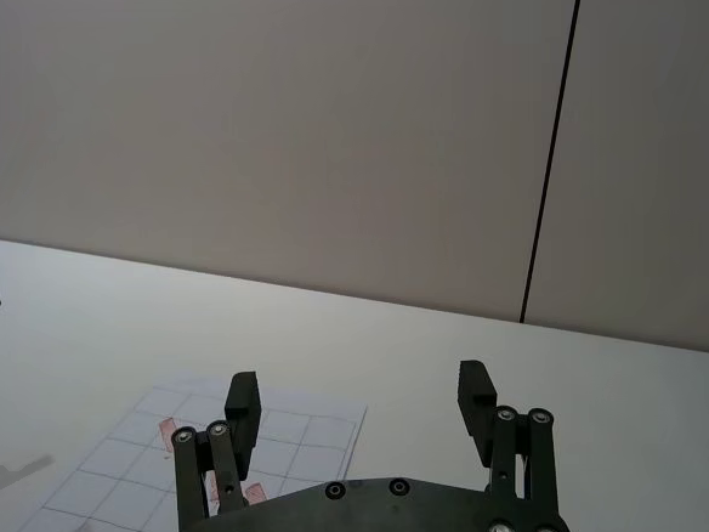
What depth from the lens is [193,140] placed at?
22.41 inches

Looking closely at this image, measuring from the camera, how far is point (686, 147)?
0.431 m

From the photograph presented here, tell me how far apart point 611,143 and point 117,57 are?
545 millimetres

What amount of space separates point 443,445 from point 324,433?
98 millimetres

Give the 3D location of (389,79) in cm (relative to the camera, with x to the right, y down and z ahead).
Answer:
(3.5, -18.8, 47.8)

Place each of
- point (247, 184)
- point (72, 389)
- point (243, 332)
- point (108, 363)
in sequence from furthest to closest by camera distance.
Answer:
1. point (247, 184)
2. point (243, 332)
3. point (108, 363)
4. point (72, 389)

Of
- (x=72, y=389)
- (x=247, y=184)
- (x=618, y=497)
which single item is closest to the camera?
(x=618, y=497)

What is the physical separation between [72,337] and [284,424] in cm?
26.9

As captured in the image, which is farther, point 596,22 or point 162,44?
point 162,44

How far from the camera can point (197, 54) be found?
0.522 meters

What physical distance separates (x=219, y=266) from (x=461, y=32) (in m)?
0.407

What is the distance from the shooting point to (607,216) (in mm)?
476

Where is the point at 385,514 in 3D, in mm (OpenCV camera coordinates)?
(7, 54, 104)

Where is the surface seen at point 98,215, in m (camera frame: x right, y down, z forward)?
(-0.358, -0.071, 0.657)

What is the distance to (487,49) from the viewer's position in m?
0.442

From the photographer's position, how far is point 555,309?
533 millimetres

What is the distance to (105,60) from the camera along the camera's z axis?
0.554 m

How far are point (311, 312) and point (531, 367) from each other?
0.799 feet

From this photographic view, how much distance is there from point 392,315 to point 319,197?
160mm

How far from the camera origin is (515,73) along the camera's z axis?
17.51 inches

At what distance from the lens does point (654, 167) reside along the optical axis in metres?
0.445

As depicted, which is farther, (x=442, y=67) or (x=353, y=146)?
(x=353, y=146)
